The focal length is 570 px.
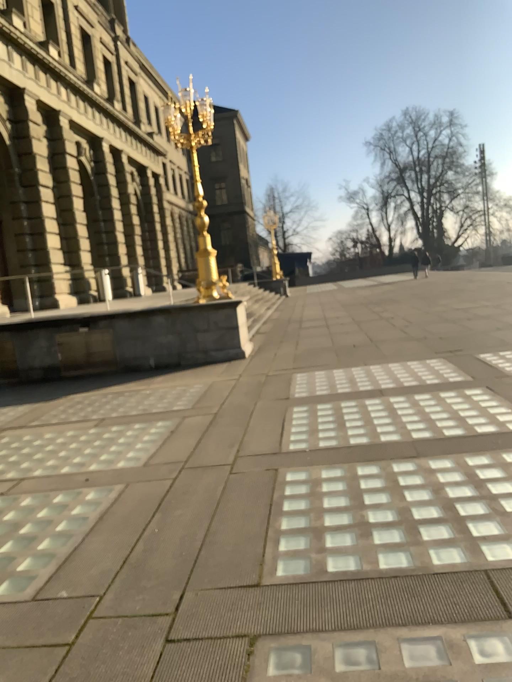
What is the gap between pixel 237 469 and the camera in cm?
456

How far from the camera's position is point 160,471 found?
4719mm

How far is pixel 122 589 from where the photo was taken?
302 cm

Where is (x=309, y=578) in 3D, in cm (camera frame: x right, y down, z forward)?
(28, 124, 291)

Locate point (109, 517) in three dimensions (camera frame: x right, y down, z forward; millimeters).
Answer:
(-1002, 1264, 3951)

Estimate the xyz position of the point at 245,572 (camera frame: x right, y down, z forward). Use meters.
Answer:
(-0.05, 1.27, 3.04)

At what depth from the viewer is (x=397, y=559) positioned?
2998 millimetres

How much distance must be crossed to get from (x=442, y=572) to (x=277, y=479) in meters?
1.63

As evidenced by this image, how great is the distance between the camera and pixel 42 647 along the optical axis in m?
2.60

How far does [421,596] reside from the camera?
2646mm

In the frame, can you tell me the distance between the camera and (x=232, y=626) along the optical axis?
2.59 meters

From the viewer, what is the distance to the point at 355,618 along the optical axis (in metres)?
2.54

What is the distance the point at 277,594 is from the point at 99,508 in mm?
1797

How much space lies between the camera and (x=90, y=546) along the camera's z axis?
3545 millimetres
